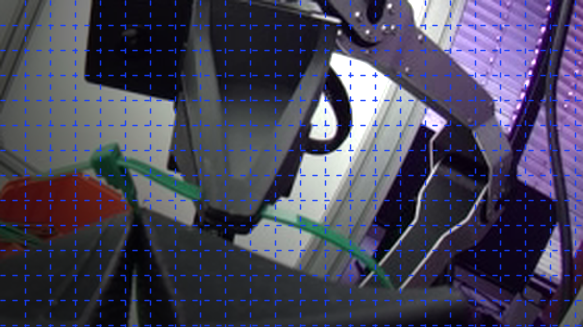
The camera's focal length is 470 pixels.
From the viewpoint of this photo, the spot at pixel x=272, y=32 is 0.15 m away.
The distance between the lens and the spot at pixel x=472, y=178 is 0.43 m.
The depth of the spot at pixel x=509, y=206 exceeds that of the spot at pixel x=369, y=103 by 1.00 m.
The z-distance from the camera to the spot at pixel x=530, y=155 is 2.38 m.
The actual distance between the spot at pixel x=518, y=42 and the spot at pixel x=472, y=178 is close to 2.38 m.
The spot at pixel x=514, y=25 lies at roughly 2.40 m from the camera.
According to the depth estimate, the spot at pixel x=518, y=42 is 2.41 m from the camera.
